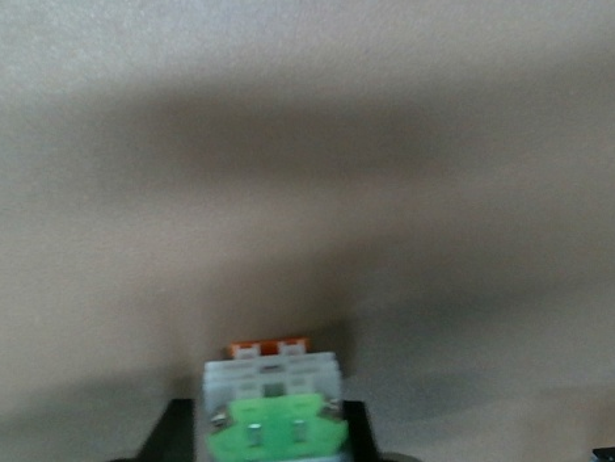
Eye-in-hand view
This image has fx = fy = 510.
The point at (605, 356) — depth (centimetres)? Roughly 18.0 centimeters.
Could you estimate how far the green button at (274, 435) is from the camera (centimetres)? 12.8 centimeters, roughly.
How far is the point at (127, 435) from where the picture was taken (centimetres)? Roughly 16.2 centimeters from the viewpoint.
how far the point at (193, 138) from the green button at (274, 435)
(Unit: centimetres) About 7.9 centimeters apart.
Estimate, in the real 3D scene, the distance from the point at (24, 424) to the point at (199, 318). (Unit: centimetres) About 6.6 centimeters, straight-line.
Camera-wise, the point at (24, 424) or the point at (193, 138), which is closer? The point at (193, 138) is nearer.
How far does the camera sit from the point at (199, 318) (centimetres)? Around 15.0 centimeters.
